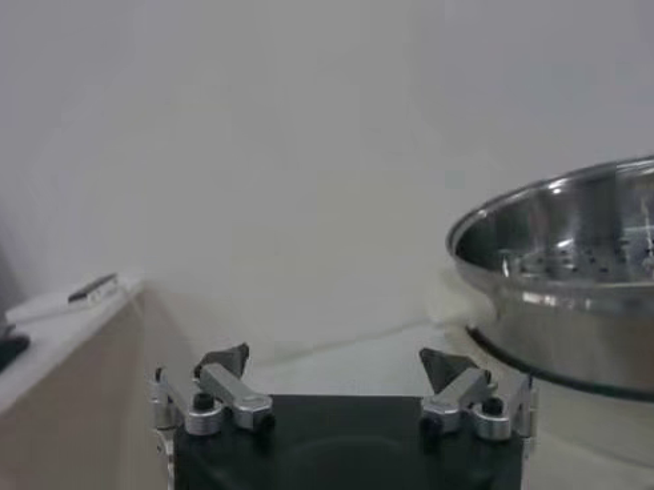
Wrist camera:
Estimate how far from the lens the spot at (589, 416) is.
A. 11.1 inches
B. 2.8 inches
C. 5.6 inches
A
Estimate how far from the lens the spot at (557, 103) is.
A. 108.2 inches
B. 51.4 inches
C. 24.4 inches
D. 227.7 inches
C
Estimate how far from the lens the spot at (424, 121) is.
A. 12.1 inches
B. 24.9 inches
B
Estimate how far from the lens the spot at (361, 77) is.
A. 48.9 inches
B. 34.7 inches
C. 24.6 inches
C
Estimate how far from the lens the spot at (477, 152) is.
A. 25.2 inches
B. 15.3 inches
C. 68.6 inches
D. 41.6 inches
A
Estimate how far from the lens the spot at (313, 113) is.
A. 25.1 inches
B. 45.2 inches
A
